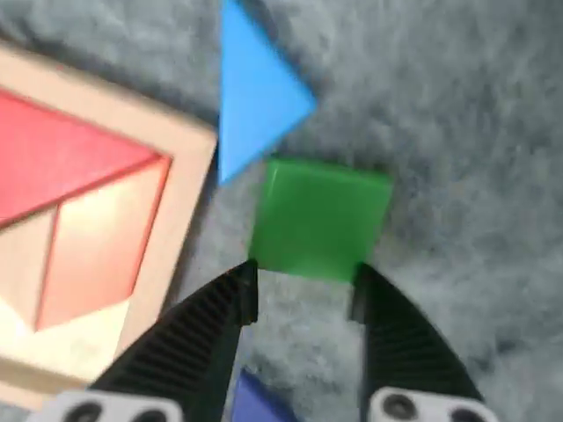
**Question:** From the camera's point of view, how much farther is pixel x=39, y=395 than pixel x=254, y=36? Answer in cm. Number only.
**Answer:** 5.0

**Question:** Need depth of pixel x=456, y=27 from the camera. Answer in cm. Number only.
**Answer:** 9.9

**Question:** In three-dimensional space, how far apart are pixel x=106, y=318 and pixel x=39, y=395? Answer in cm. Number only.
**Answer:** 4.0

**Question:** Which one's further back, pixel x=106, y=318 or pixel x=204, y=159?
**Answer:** pixel x=106, y=318

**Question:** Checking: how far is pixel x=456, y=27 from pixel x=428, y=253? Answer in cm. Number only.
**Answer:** 6.6

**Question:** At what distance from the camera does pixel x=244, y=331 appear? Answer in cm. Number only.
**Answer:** 14.2

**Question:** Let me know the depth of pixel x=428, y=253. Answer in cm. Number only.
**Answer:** 12.8

